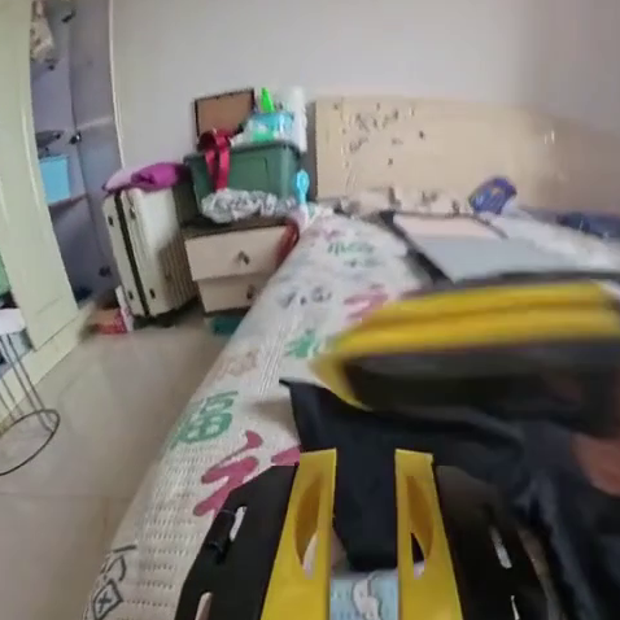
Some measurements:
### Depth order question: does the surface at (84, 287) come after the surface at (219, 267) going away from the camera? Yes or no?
Yes.

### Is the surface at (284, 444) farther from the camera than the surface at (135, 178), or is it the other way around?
The surface at (135, 178).

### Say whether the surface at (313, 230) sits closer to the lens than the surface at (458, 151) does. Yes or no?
Yes.

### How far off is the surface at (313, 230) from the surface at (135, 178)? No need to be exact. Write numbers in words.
One hundred thirty-three centimetres.

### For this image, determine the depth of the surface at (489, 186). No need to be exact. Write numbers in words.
Two hundred forty-six centimetres.

